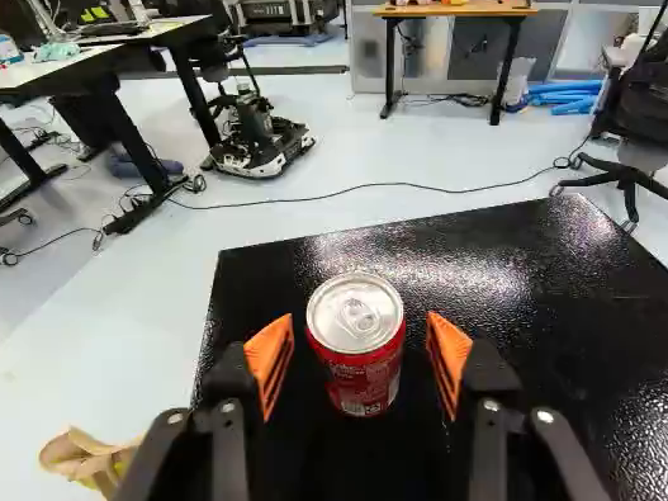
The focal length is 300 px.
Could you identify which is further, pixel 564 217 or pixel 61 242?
pixel 61 242

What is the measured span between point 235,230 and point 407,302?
1.546 meters

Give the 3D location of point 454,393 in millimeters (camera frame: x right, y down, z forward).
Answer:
(57, 67, 134)

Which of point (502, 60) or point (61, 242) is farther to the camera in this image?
point (502, 60)

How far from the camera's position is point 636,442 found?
184 mm

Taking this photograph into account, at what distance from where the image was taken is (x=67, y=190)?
221.6cm

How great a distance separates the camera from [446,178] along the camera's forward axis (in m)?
1.880

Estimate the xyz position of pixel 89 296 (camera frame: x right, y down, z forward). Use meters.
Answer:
(-1.128, 0.214, 1.463)

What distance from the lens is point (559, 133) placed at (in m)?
2.141

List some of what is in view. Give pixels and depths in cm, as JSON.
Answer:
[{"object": "red can", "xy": [358, 364], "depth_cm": 16.2}]

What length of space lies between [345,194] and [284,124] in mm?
806

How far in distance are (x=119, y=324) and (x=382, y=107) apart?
2.522m

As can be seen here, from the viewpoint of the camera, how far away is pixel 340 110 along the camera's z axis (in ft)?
9.118

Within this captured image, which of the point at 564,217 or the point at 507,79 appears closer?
the point at 564,217

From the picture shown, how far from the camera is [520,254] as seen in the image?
1.060ft

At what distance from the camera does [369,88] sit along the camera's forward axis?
301.0 centimetres

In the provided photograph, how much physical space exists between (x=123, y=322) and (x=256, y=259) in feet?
4.223

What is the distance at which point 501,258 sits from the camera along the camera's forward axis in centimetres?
32.2
